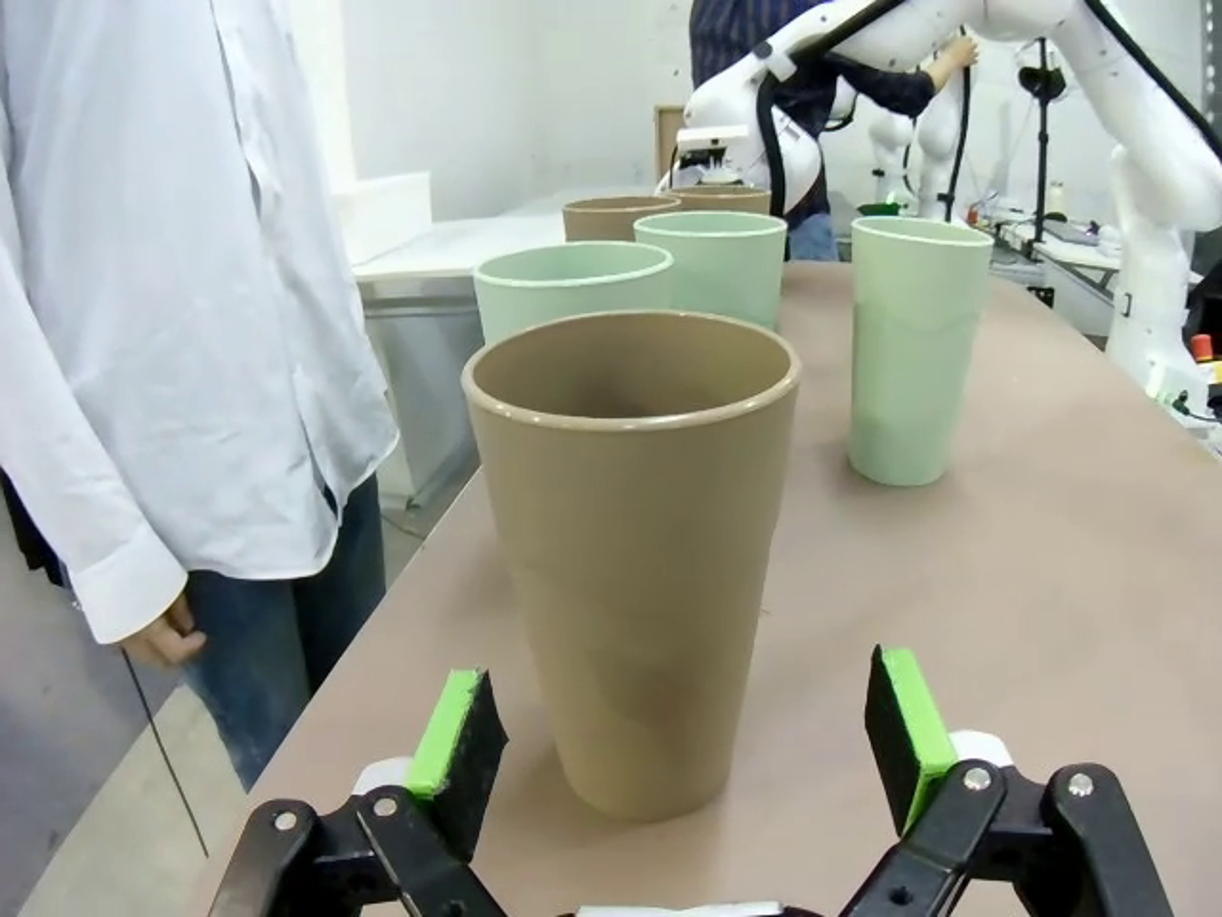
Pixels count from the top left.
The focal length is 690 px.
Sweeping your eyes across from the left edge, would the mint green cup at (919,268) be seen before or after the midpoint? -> after
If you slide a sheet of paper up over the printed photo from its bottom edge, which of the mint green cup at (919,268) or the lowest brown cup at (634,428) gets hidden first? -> the lowest brown cup
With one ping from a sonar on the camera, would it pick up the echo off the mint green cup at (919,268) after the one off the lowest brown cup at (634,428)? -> yes
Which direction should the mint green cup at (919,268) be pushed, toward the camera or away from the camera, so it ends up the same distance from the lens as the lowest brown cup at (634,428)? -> toward the camera
